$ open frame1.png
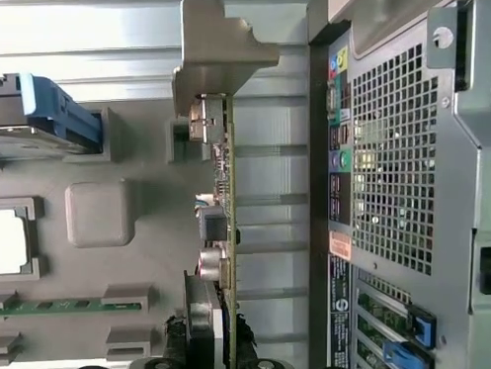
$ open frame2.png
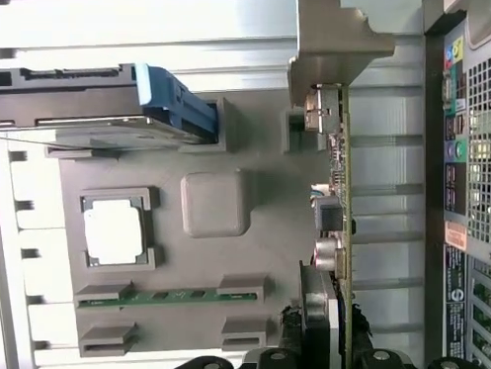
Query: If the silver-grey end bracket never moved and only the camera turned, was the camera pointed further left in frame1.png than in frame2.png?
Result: No.
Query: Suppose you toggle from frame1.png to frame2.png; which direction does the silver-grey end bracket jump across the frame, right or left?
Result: Right.
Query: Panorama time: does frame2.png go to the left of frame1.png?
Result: Yes.
